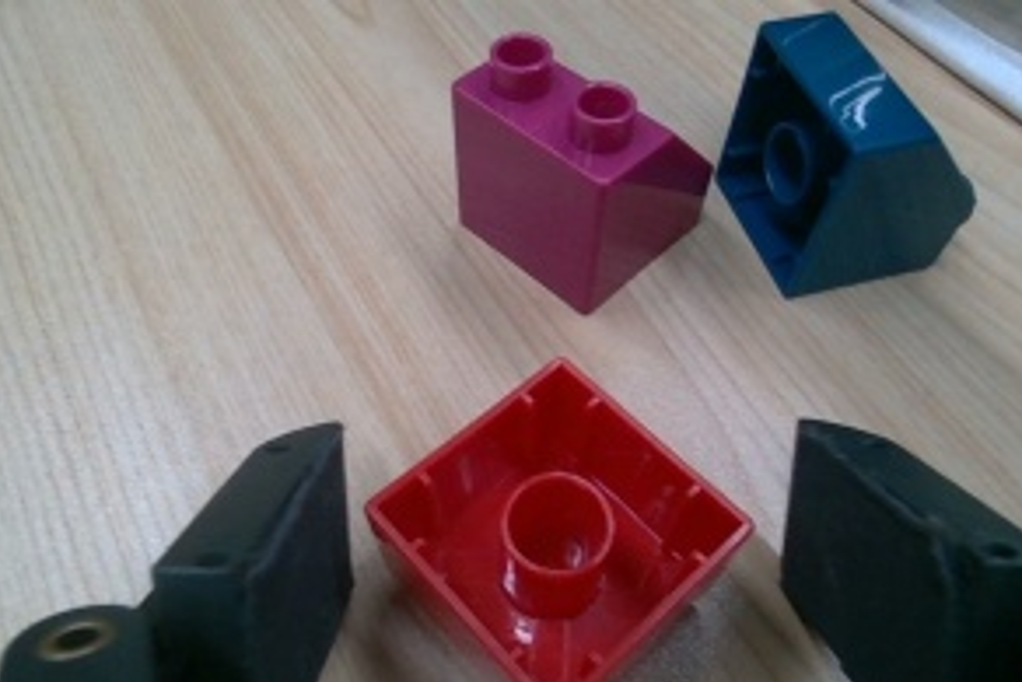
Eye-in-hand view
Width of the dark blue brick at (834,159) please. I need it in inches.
1.4 in or so.

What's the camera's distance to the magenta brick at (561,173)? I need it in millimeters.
The camera is 109 mm from the magenta brick at (561,173).

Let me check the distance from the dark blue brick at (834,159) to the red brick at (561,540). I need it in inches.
About 2.8 in, straight-line.

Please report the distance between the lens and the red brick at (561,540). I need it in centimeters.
The camera is 9.8 cm from the red brick at (561,540).

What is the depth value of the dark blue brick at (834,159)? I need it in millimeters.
That's 115 mm.

